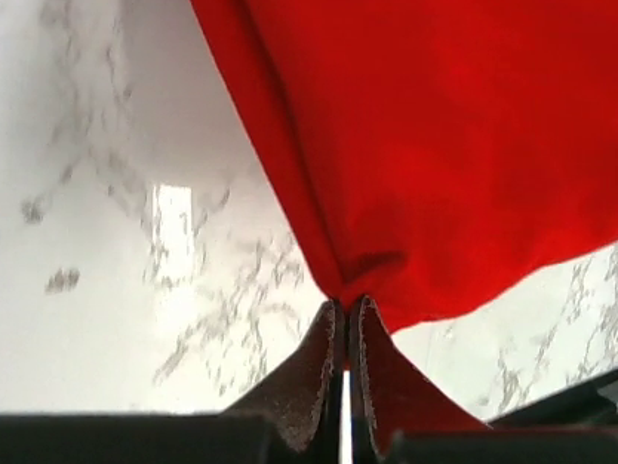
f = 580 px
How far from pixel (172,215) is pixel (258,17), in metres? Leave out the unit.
0.074

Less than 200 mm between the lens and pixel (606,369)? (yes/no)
No

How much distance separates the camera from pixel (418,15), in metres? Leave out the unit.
0.205

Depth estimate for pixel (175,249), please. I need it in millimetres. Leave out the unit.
213

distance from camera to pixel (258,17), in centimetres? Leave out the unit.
17.6

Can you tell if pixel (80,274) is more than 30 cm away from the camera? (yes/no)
No

